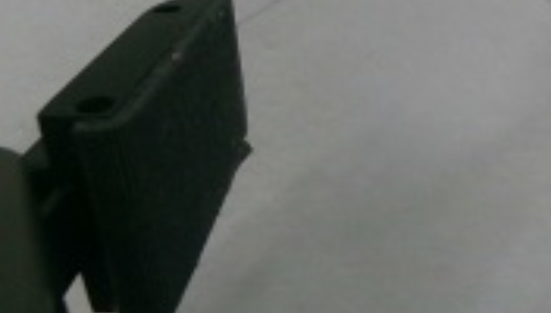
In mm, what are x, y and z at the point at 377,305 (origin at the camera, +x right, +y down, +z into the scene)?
(18, 26, 118)

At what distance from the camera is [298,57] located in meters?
0.141

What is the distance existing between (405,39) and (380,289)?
0.053 m

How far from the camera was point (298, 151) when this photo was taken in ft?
0.434

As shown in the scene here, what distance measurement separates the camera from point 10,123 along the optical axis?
0.141 m

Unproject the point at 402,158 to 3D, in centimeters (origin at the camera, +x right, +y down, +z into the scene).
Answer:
(2.5, 0.0, 12.9)

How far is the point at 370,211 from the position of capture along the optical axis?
126mm

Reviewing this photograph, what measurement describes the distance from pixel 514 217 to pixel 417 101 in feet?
0.099

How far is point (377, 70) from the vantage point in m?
0.137

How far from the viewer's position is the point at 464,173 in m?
0.126

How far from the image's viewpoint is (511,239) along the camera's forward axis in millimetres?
120

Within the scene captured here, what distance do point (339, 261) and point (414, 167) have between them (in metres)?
0.023

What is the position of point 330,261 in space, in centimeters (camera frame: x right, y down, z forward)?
(1.0, 1.9, 12.3)

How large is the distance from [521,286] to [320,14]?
0.227 ft

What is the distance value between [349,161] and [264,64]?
2.7cm

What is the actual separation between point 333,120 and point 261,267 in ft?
0.103

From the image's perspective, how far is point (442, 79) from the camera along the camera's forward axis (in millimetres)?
135

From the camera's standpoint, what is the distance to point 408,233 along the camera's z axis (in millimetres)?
123
